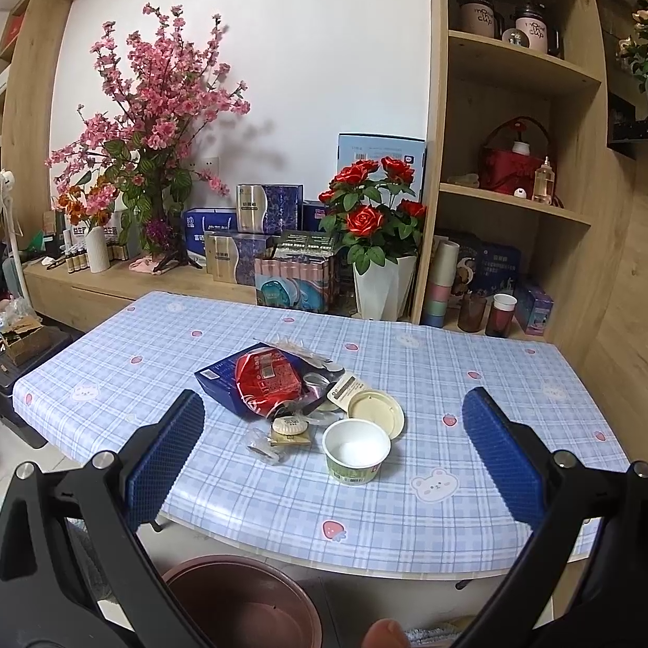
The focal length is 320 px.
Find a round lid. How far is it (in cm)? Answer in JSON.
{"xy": [379, 408], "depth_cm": 49.1}
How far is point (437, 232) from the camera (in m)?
0.970
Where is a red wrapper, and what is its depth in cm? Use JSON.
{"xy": [268, 382], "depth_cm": 46.9}
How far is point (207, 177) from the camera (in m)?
1.052
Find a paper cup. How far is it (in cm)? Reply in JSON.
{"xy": [355, 446], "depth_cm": 41.1}
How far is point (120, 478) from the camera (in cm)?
6.0
